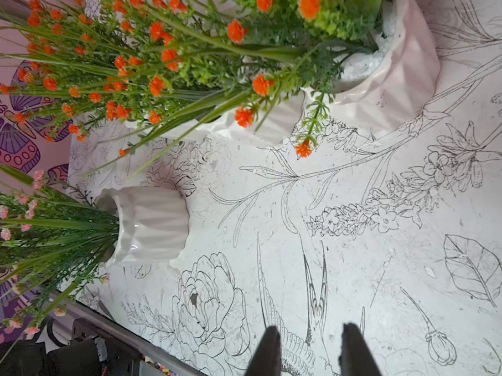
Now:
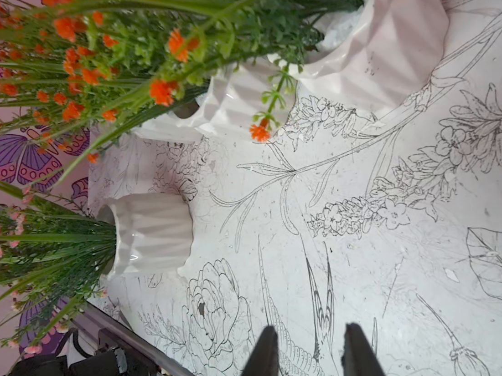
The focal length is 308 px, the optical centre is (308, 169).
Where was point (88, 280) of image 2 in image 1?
[86, 267]
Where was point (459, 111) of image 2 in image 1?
[444, 140]
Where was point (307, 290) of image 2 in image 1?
[302, 283]
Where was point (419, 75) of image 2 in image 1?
[414, 108]
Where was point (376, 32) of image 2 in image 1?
[389, 75]
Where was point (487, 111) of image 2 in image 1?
[466, 142]
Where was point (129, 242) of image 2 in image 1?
[131, 232]
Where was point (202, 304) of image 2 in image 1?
[195, 295]
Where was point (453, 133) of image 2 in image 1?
[438, 157]
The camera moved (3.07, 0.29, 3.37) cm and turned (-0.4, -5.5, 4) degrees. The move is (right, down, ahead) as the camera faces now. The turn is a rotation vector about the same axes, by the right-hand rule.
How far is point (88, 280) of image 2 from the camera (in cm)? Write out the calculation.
In image 1: (86, 267)
Lens distortion: small, but non-square pixels can throw off triangulation
Depth ≈ 31.7 cm
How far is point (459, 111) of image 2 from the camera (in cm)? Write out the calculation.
In image 1: (444, 140)
Lens distortion: small
Without the rotation = (444, 140) rotated by (0.4, 5.5, -4) degrees = (479, 125)
Shift in x = 479 - 459 = 20 px
Pixels from centre = 479 - 308 = 171 px
Depth = (focal length * move right - pixels from centre * move ahead) / shift = (308 * 3.07 - 171 * 3.37) / 20 = (945.56 - 576.27) / 20 = 369.29 / 20 = 18.5 cm
